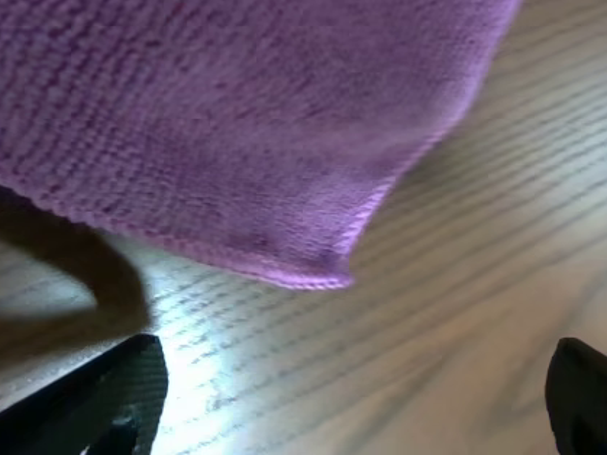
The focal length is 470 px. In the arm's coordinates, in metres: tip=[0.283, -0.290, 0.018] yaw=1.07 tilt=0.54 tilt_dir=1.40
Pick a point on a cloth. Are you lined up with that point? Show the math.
Cloth: at (199, 84)
Going straight down, the gripper lands at: (294, 301)
Offset right in the picture ≈ -0.024 m
Offset up in the picture ≈ 0.056 m
Picture right, in the arm's axes = (cos(yaw), sin(yaw)) = (cos(1.07), sin(1.07)) = (0.480, 0.877)
Picture up, in the arm's axes = (-sin(yaw), cos(yaw)) = (-0.877, 0.480)
Move = offset right × picture right + offset up × picture up = -0.024 × (0.480, 0.877) + 0.056 × (-0.877, 0.480) = (-0.061, 0.006) m
Target = tip + move = (0.283, -0.290) + (-0.061, 0.006) = (0.222, -0.284) m
Length of the move = √((-0.061)² + 0.006²) = 0.061 m
Lined up (within 0.02 m)? 0.061 ≥ 0.02, so no
